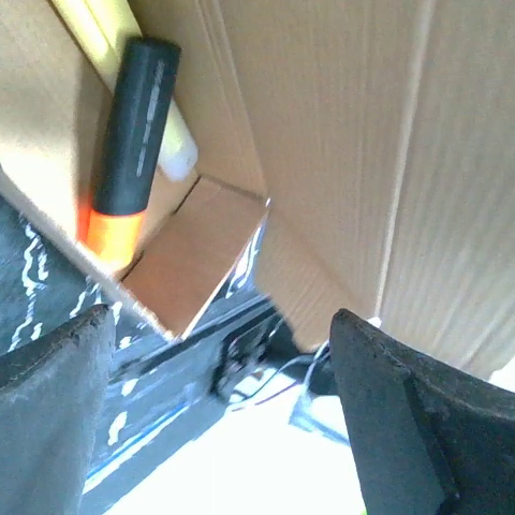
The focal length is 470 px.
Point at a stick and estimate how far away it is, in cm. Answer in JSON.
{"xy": [176, 149], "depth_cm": 23.1}
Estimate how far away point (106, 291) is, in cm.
25.1
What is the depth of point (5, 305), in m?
0.199
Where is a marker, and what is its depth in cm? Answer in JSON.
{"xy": [129, 140], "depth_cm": 18.6}
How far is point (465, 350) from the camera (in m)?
0.161
